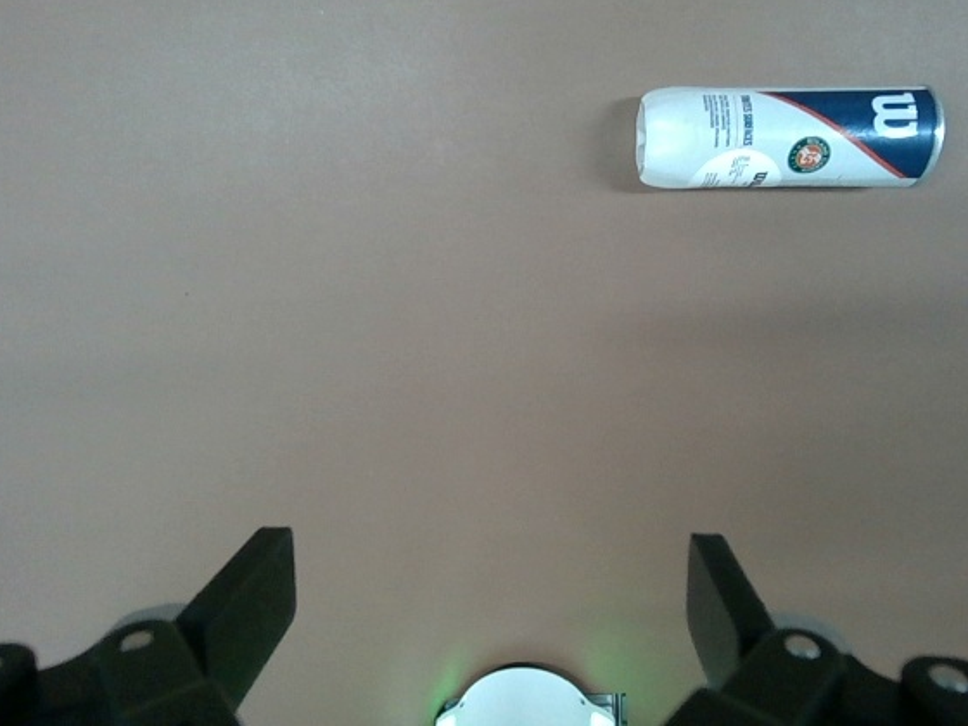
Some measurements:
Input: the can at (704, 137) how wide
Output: about 7 cm
